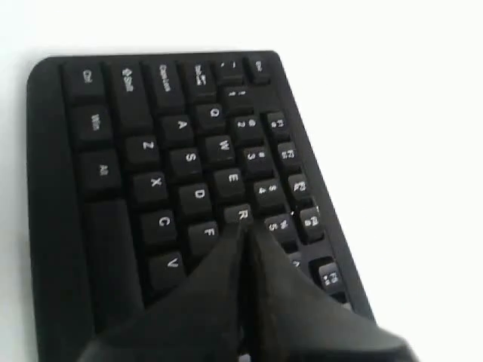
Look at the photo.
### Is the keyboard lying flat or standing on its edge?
Lying flat

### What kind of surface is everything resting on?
A plain white surface

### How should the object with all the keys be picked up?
Grip it by its outer frame and avoid pressing on the keys.

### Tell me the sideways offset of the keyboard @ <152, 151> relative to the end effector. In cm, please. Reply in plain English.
4.4 cm to the left, approximately.

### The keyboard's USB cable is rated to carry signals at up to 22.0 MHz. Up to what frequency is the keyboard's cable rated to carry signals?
22.0 MHz

